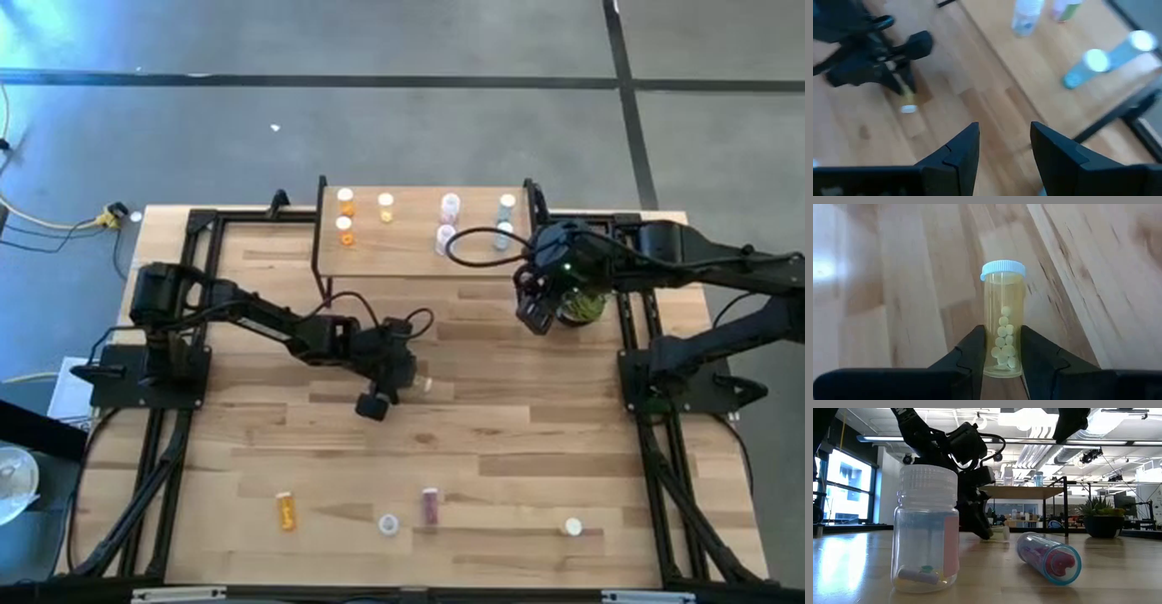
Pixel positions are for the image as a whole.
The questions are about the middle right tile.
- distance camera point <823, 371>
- 139 millimetres
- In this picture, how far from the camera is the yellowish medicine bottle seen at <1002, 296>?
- 101 millimetres
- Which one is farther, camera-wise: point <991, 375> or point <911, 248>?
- point <911, 248>
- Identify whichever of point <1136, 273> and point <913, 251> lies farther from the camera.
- point <913, 251>
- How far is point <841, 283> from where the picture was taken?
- 161 millimetres
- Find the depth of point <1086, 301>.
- 113 millimetres
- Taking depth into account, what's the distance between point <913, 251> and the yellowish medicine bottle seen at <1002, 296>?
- 100 millimetres
